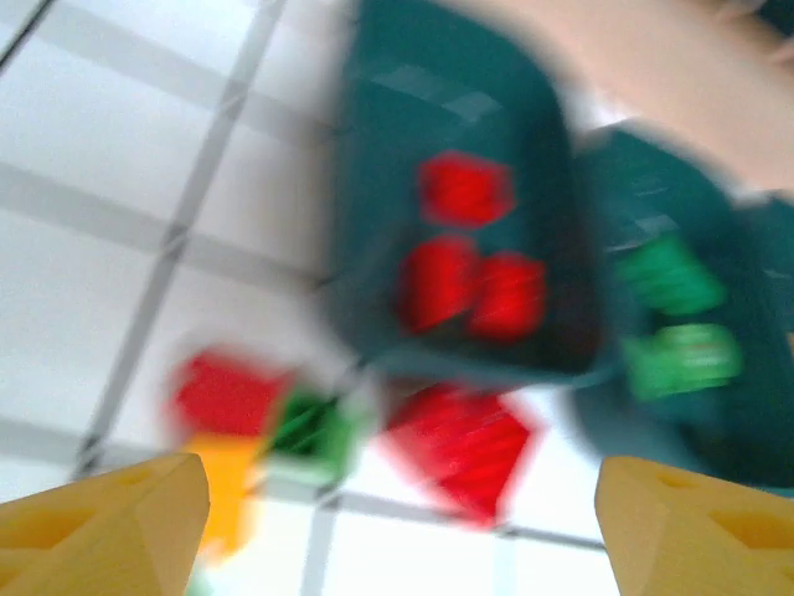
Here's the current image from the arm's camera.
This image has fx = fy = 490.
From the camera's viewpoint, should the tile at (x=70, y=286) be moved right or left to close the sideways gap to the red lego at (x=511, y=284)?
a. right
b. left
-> a
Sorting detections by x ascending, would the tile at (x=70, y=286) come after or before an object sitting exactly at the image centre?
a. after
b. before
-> b
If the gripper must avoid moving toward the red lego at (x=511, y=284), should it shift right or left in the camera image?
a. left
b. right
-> a
